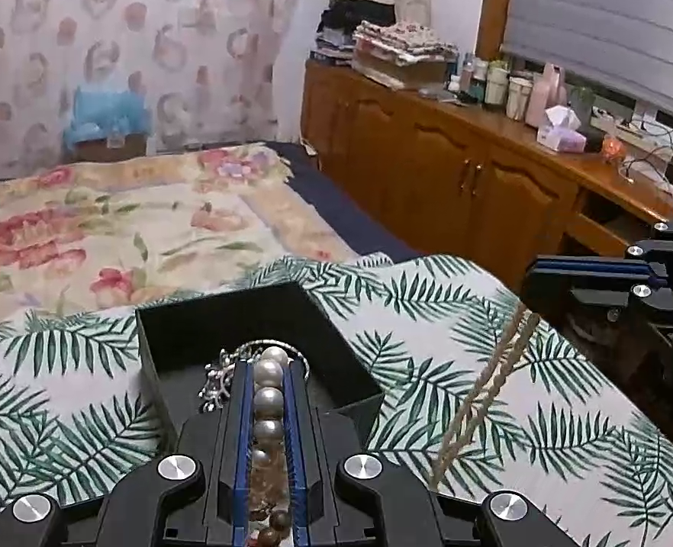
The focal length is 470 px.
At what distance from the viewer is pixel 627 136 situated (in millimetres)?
1356

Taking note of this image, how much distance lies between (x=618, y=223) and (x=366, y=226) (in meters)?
0.745

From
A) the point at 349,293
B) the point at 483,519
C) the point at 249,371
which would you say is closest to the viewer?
the point at 483,519

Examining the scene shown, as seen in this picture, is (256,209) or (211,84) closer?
(256,209)

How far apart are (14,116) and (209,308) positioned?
1.877 metres

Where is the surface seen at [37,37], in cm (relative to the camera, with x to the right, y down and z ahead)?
(-119.0, -97.2, 145.1)

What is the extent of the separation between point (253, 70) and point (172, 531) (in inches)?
87.73

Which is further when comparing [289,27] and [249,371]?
[289,27]

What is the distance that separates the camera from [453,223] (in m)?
1.637

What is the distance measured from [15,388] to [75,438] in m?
0.071

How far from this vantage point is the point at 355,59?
191.3 cm

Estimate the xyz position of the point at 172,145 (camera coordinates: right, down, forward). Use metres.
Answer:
(-0.749, -0.597, 2.027)

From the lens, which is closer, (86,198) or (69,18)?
(86,198)

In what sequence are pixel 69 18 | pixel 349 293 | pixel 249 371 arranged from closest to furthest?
pixel 249 371, pixel 349 293, pixel 69 18

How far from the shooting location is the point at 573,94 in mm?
1444

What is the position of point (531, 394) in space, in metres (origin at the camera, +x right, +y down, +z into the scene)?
(0.175, 0.106, 0.383)

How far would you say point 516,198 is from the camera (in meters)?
1.375

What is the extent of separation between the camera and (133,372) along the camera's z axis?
0.329 meters

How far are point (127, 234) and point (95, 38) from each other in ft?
3.911

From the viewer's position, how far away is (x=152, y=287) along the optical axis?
0.865 meters

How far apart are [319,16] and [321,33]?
0.091m

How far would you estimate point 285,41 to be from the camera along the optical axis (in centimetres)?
209.7

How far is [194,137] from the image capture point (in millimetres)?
2060
